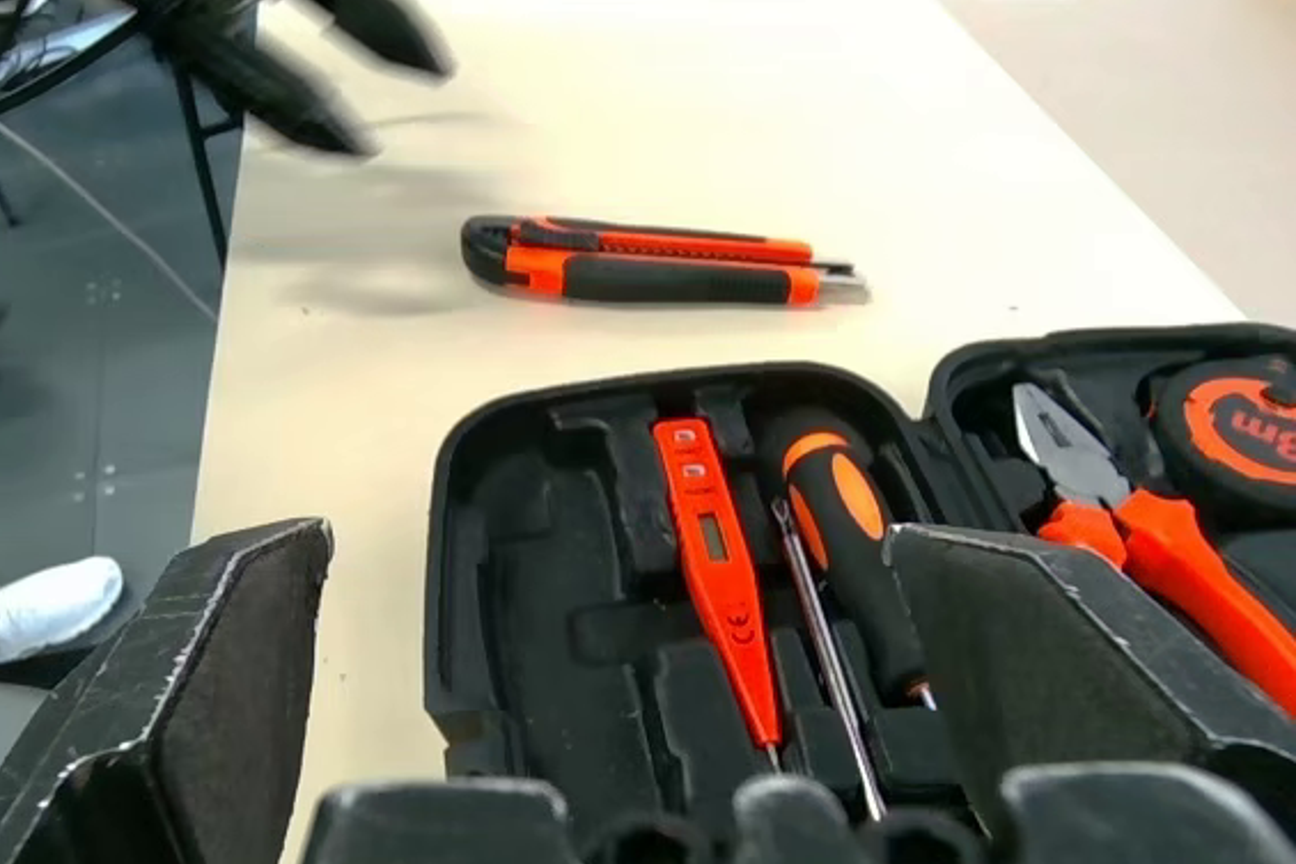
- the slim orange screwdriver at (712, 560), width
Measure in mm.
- 18 mm.
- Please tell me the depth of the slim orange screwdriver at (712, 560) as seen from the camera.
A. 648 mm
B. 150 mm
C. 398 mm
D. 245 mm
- D. 245 mm
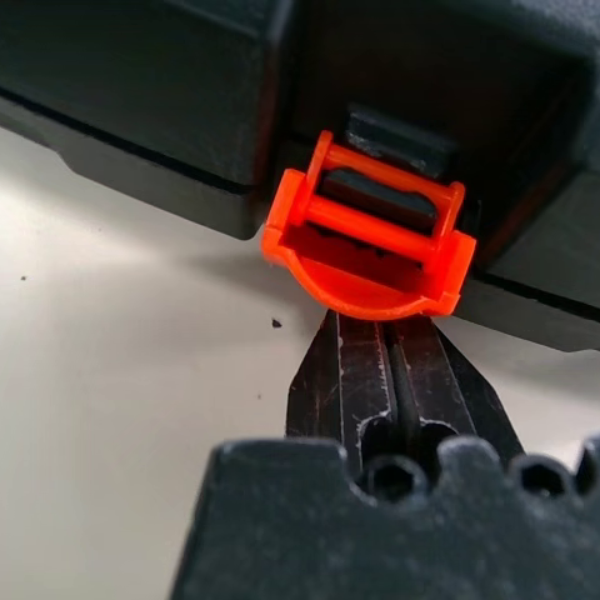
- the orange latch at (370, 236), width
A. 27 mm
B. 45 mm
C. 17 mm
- A. 27 mm
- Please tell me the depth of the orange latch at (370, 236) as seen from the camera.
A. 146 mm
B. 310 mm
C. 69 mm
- C. 69 mm
